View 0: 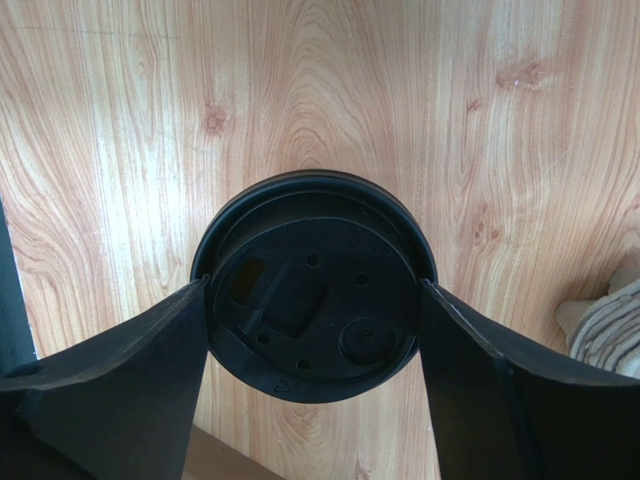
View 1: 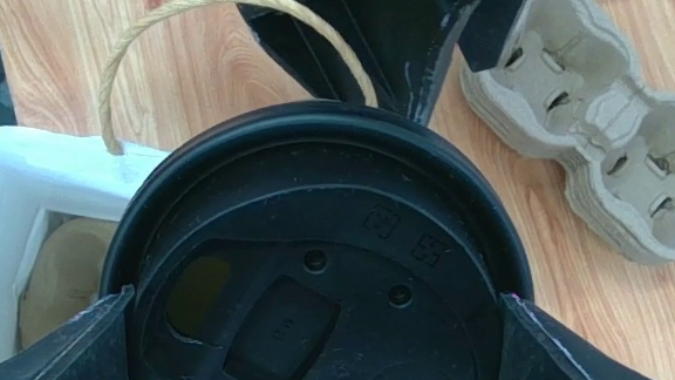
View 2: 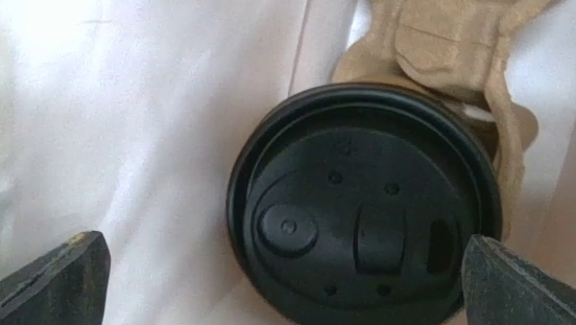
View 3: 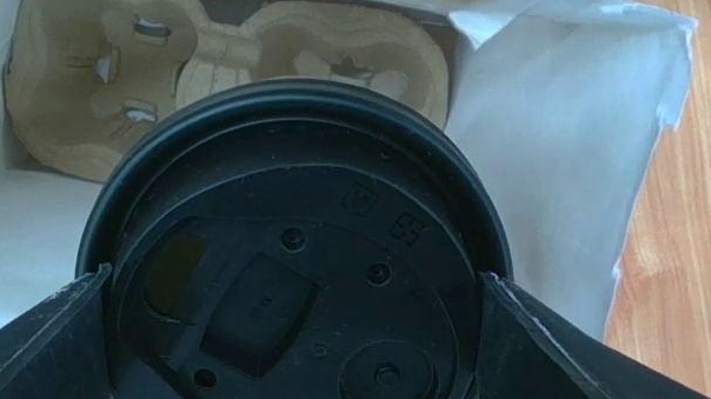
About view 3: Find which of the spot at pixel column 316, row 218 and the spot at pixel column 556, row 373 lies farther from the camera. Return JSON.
{"result": "spot at pixel column 316, row 218"}
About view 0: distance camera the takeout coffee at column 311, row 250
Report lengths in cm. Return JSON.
{"result_cm": 13.8}
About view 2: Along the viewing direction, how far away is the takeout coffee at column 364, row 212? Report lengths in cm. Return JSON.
{"result_cm": 20.5}
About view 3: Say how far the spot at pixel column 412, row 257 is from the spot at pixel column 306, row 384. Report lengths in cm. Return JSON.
{"result_cm": 3.3}
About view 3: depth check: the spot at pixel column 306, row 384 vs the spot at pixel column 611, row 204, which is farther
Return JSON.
{"result": "spot at pixel column 611, row 204"}
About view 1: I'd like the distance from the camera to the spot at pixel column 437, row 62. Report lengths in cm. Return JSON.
{"result_cm": 21.7}
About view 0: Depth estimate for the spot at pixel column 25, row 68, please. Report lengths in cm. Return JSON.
{"result_cm": 20.8}
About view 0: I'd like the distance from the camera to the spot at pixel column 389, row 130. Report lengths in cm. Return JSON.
{"result_cm": 23.8}
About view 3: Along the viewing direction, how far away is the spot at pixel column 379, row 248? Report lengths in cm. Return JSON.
{"result_cm": 13.9}
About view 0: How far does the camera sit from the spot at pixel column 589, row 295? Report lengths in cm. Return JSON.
{"result_cm": 28.7}
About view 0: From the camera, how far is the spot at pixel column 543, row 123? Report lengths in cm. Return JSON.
{"result_cm": 24.7}
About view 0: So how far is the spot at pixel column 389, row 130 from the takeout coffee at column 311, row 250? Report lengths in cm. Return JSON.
{"result_cm": 12.6}
